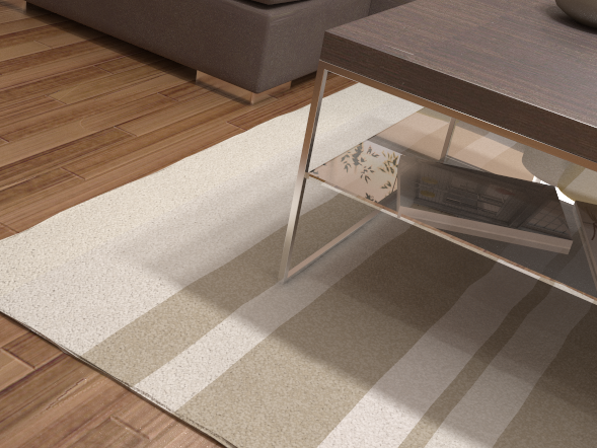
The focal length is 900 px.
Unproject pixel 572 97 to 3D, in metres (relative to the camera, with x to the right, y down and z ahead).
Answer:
(0.47, -0.22, 1.55)

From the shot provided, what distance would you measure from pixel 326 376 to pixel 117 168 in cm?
88

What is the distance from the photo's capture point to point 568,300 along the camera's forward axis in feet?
6.73

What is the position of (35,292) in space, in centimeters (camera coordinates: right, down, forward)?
(-50, 13, 173)

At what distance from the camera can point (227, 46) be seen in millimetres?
2692

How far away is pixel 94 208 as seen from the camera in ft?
6.70

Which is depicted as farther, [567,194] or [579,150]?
[567,194]

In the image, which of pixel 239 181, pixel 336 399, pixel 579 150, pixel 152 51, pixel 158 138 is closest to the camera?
pixel 579 150

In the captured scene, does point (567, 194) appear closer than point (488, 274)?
Yes

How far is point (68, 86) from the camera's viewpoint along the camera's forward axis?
264 cm

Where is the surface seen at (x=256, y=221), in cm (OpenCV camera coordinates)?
(-10, -1, 212)

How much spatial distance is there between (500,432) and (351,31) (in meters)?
0.77

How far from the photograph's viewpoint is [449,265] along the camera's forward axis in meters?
2.09

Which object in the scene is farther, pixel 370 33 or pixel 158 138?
pixel 158 138

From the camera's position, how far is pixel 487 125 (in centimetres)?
154

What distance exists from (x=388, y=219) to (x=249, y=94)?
0.74 metres

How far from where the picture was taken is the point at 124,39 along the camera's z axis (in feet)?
9.52

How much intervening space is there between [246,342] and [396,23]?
2.24 feet

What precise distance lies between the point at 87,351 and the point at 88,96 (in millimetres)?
1185

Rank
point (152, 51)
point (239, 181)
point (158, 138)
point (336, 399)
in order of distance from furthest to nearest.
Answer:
point (152, 51) → point (158, 138) → point (239, 181) → point (336, 399)

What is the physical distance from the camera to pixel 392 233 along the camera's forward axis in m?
2.18

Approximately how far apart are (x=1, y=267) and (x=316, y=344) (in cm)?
64

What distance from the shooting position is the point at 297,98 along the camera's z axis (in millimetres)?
2870
